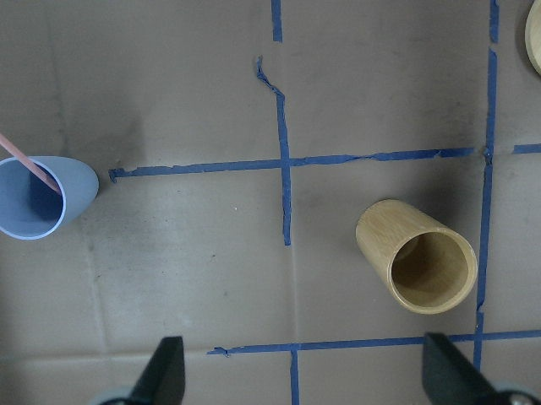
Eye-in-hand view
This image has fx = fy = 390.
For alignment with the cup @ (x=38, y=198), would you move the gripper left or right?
left
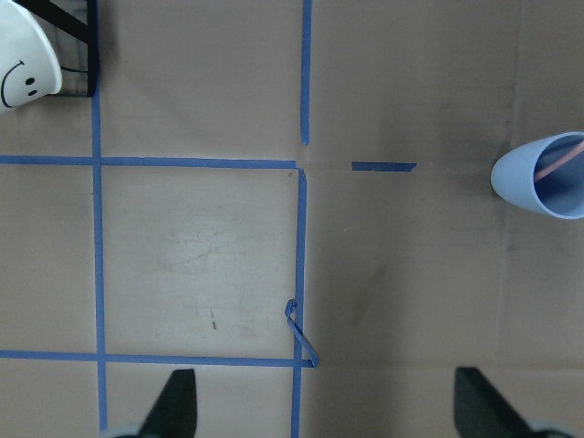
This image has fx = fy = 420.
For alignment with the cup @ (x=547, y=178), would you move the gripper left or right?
right
